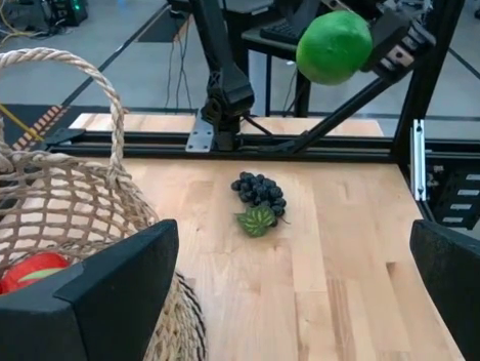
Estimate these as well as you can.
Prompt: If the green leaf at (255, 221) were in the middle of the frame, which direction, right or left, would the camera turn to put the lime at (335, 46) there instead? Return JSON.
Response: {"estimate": "right"}

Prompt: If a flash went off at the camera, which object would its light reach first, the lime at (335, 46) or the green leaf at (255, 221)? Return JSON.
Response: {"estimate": "the lime"}

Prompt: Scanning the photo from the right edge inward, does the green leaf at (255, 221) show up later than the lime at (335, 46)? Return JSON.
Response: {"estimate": "yes"}

